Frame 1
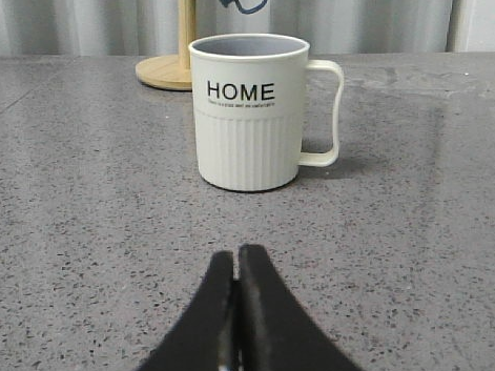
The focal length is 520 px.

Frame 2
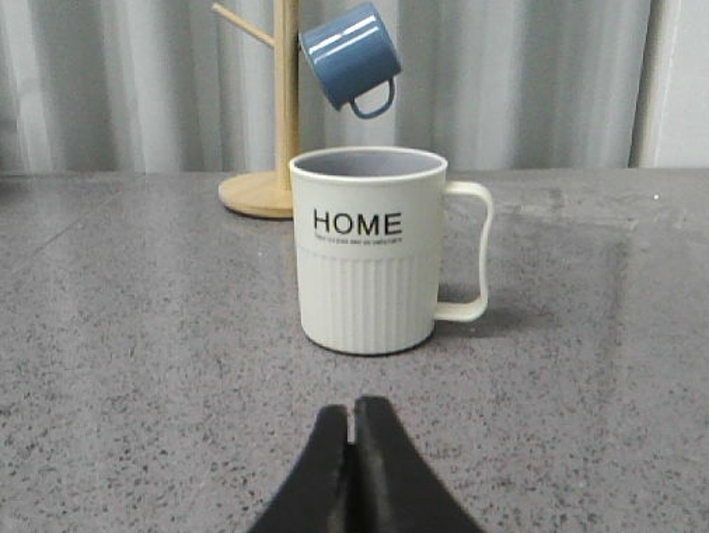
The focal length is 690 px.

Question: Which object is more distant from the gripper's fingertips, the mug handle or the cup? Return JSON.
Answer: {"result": "mug handle"}

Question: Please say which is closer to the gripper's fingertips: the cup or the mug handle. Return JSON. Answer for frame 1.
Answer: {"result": "cup"}

